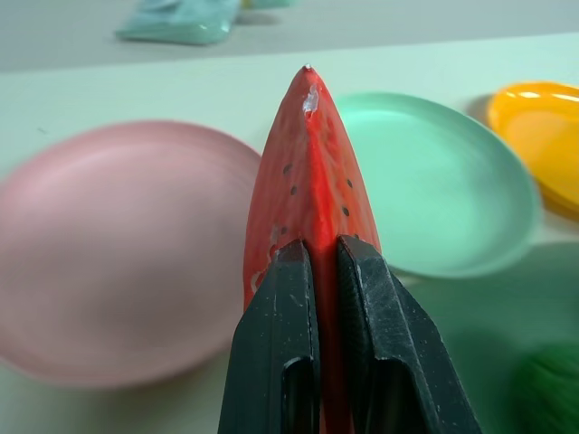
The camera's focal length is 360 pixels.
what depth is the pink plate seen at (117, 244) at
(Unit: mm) The estimated depth of the pink plate seen at (117, 244) from the camera is 239 mm.
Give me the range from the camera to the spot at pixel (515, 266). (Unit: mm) The spot at pixel (515, 266) sits 256 mm from the camera.
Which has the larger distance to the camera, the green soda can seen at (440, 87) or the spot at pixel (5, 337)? I don't see the green soda can anywhere in the frame.
